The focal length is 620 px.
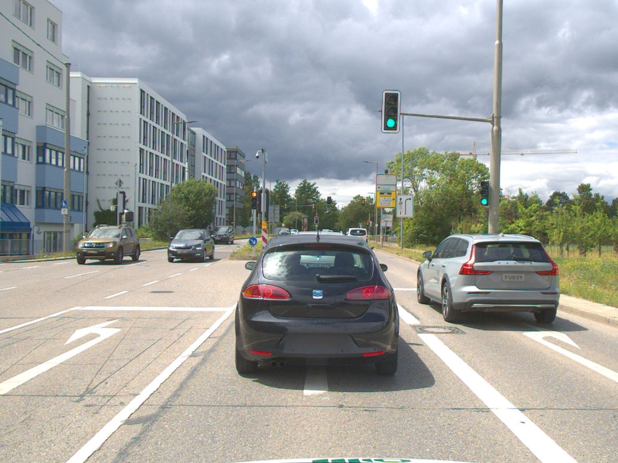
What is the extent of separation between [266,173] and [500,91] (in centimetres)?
1963

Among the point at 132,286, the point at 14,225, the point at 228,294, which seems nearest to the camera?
the point at 228,294

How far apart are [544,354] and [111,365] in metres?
5.23

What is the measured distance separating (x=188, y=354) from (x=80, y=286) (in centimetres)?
1044

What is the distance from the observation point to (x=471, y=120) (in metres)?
22.0

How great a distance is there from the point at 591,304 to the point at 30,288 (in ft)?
44.6

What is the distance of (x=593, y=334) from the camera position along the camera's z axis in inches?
364

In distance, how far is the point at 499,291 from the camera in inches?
385

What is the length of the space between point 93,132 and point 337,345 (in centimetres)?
7794

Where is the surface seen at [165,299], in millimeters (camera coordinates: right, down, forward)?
(-3078, 1400, 13519)

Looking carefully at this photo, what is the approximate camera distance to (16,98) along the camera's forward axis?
4986 centimetres

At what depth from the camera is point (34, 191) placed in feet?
179

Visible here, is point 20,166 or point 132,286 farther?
point 20,166

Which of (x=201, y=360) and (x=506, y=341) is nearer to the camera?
(x=201, y=360)

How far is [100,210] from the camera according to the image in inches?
3073

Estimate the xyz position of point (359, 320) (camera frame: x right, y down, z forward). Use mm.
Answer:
(503, 838, 6139)

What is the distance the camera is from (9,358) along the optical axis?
24.5 ft

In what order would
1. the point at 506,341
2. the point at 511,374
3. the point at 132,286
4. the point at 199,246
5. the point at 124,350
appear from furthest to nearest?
the point at 199,246 > the point at 132,286 > the point at 506,341 > the point at 124,350 > the point at 511,374

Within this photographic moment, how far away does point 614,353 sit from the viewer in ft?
25.7

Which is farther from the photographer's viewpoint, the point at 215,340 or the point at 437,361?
the point at 215,340

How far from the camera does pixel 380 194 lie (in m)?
67.4

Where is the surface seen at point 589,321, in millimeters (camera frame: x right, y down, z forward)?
(4847, 1484, 10635)

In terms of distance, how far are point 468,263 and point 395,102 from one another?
40.8ft
